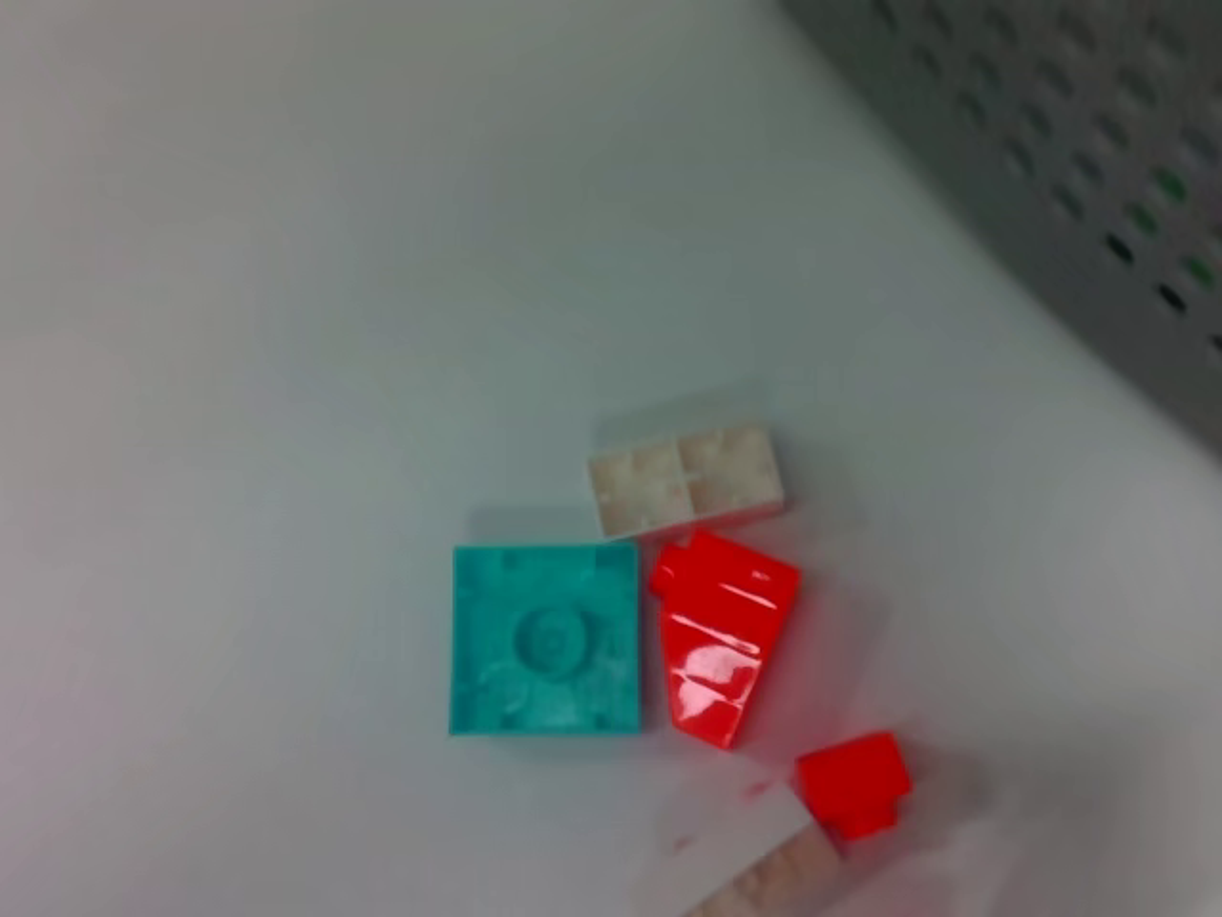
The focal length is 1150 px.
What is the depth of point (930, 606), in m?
0.197
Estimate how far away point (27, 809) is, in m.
0.203
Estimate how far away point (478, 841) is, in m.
0.195
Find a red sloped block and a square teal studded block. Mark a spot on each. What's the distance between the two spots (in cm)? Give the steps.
Red sloped block: at (718, 633), depth ~ 18.8 cm
Square teal studded block: at (543, 637), depth ~ 19.3 cm
Difference in the image plane ~ 2.9 cm
Depth difference = 19.3 - 18.8 = 0.5 cm
Total distance = sqrt(difference in the image plane**2 + depth difference**2) = sqrt(2.9**2 + 0.5**2) = 2.9 cm
